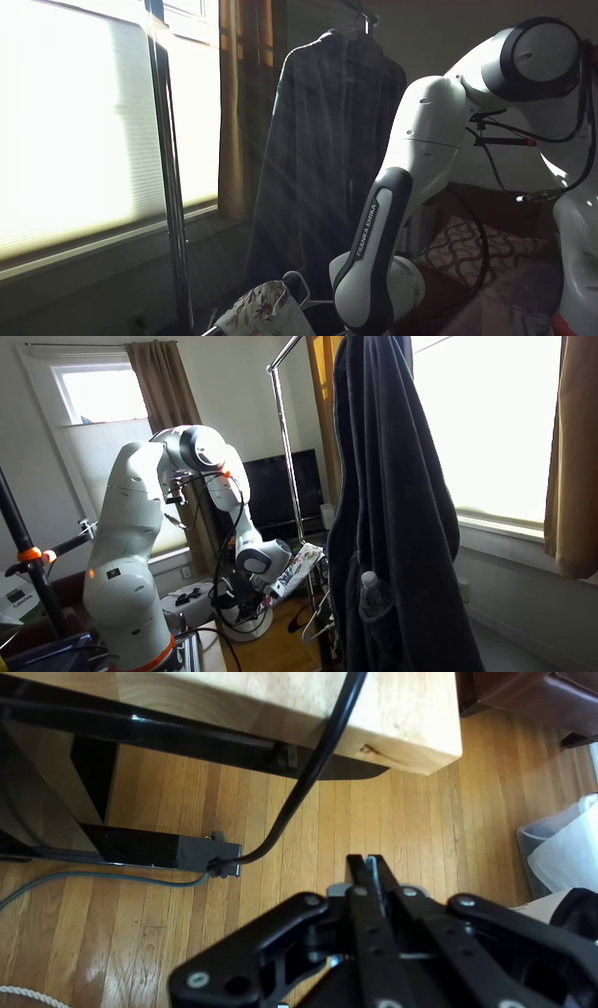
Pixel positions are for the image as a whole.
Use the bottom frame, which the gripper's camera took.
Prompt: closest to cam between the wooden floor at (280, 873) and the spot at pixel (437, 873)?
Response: Going with the wooden floor at (280, 873).

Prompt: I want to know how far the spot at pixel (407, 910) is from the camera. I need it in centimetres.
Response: Approximately 12.0 cm.

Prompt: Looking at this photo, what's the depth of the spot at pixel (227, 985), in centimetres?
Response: Roughly 8.5 cm.

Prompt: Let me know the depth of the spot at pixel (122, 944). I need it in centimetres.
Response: Roughly 72.0 cm.

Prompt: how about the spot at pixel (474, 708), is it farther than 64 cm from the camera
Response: Yes

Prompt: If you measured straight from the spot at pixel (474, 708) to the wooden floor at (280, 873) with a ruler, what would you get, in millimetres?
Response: Looks like 954 mm.

